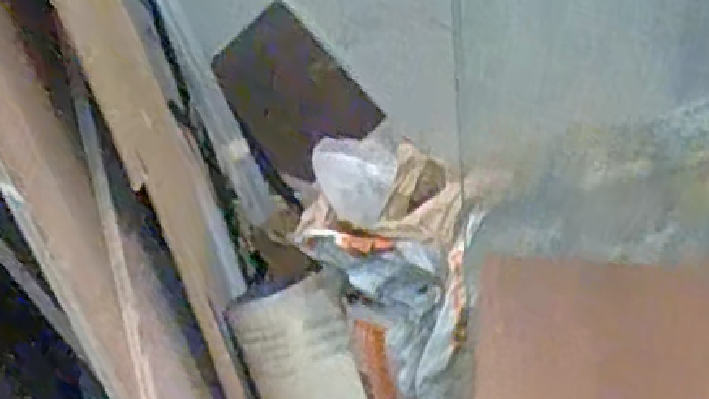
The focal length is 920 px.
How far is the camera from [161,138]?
1.501 meters

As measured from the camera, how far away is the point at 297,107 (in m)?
1.692

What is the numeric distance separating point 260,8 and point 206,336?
0.707 m

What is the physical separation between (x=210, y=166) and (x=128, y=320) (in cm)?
57.0

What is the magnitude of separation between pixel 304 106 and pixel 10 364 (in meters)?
0.803

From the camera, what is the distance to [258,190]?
162.2 cm

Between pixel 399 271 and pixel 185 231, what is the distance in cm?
48.5

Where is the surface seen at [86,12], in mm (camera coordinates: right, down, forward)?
(-373, -261, 1285)

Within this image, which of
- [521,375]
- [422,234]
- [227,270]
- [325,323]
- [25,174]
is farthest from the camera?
[227,270]

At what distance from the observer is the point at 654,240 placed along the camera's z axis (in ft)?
4.369

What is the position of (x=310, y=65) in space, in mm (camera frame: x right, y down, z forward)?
(-81, -248, 1713)

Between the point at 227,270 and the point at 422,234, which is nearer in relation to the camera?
the point at 422,234

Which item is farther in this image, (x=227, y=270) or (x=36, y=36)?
(x=227, y=270)

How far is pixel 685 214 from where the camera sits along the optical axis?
1410 millimetres

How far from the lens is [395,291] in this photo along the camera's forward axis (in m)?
1.111

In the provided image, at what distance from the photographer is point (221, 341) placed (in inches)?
47.57

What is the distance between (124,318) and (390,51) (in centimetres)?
88.2

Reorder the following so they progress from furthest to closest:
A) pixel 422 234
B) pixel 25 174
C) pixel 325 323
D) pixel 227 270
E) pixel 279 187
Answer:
pixel 279 187 → pixel 227 270 → pixel 325 323 → pixel 422 234 → pixel 25 174

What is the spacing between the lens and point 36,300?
3.477 ft

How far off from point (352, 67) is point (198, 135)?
0.338 metres

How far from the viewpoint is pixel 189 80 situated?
1574 mm

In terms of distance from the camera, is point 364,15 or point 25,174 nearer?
point 25,174

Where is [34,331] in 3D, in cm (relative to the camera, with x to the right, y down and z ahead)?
(-37.2, 15.4, 106.6)
